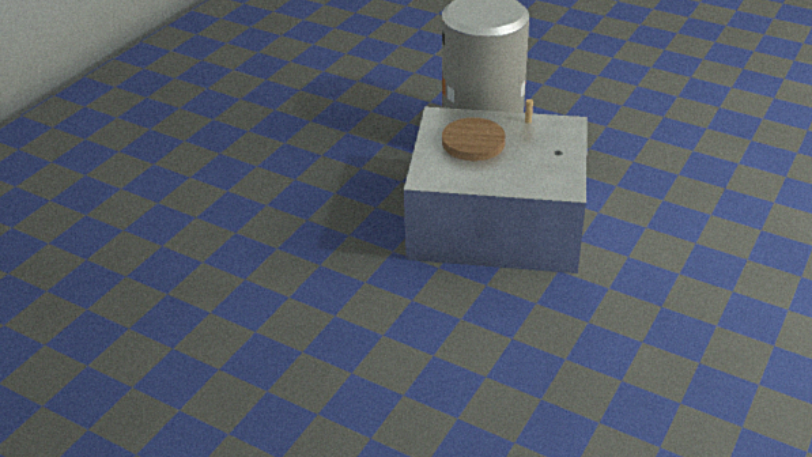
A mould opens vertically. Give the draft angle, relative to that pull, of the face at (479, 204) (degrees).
0 deg
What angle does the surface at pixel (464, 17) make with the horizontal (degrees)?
1 deg
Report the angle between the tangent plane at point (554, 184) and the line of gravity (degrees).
90 deg
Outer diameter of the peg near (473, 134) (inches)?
1.8 inches
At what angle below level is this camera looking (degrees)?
39 deg
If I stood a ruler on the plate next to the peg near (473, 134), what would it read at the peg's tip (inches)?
0.3 inches
